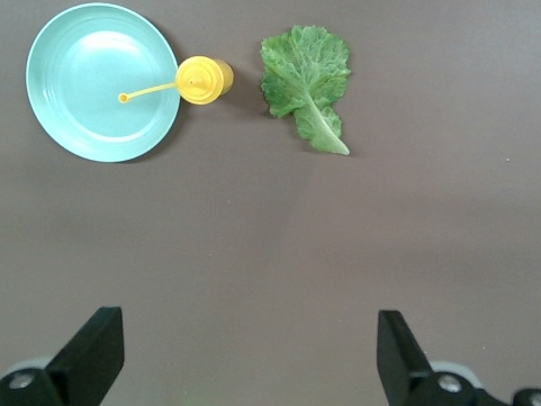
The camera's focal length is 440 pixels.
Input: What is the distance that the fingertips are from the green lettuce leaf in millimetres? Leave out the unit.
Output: 419
